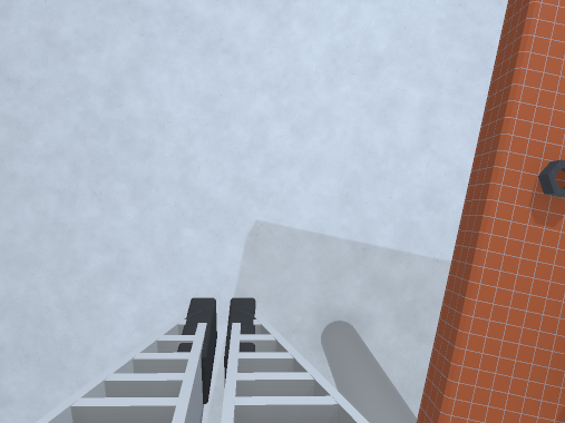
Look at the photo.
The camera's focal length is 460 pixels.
**Say whether the surface at (534, 45) is left of the gripper.**
no

**Using the camera on my hand, how far up or down is the surface at (534, 45) from where I point?**
up 8.0 cm

**how far in front of the tool tip is the surface at (534, 45), along the approach**
10.9 cm

